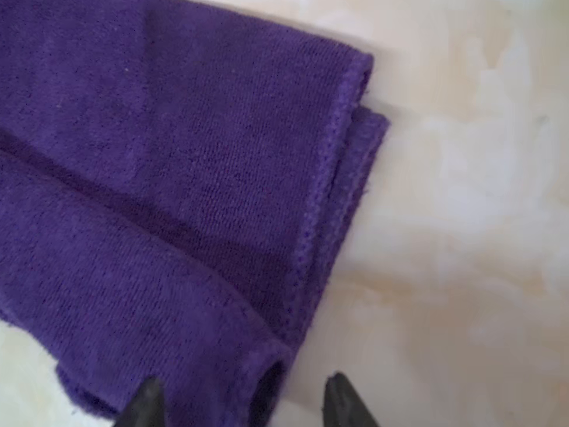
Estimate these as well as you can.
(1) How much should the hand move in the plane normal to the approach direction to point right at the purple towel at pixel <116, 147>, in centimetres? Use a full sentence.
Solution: To line the gripper up with the purple towel at pixel <116, 147> in its own frame, it should move 4.4 centimeters left and 3.0 centimeters up.
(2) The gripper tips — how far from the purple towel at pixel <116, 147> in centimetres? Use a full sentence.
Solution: The Euclidean distance from the gripper fingertips to the purple towel at pixel <116, 147> is 9.0 centimeters.
